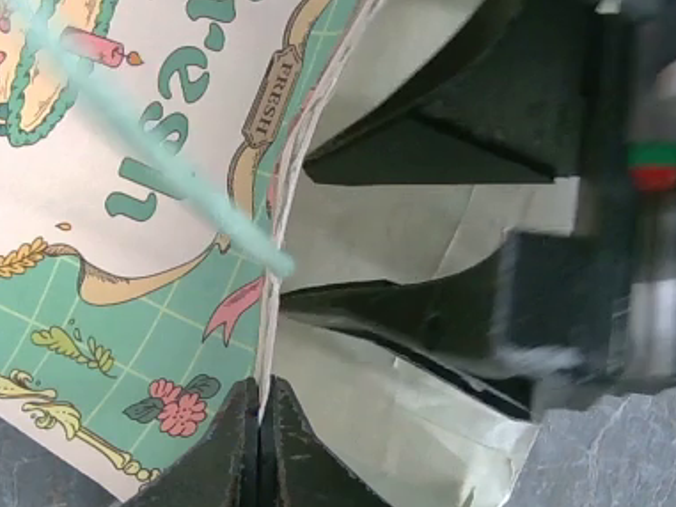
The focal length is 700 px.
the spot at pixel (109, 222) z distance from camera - 18.9 centimeters
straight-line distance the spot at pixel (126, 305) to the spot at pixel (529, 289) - 11.0 centimeters
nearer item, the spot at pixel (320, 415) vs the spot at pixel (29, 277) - The spot at pixel (29, 277)
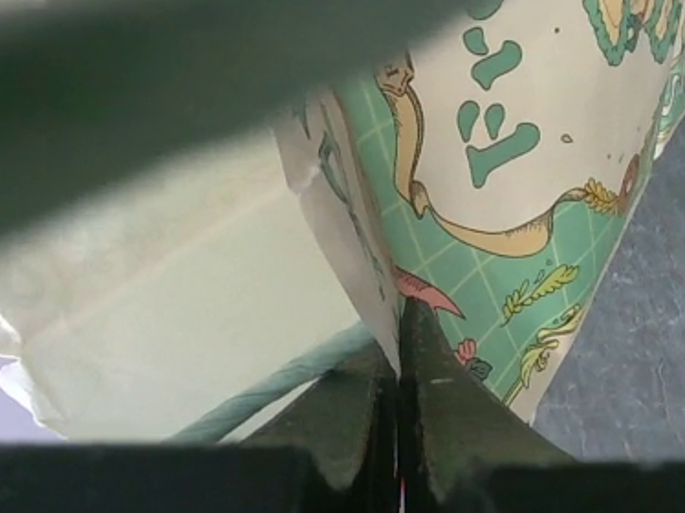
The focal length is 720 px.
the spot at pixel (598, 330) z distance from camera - 38.8 centimeters
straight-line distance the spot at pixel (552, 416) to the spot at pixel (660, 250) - 14.8 centimeters
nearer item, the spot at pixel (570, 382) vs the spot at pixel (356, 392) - The spot at pixel (356, 392)
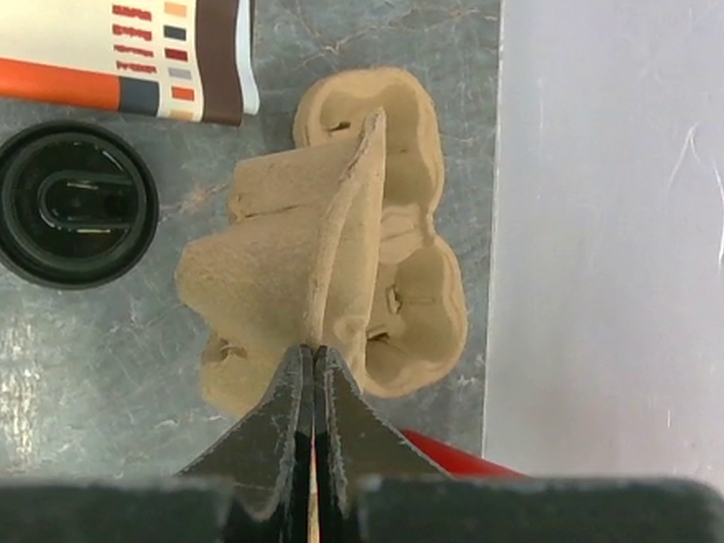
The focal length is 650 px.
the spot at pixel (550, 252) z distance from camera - 57.3 centimeters
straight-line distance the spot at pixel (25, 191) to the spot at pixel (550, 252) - 42.5 centimeters
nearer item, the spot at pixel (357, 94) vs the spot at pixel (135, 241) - The spot at pixel (135, 241)
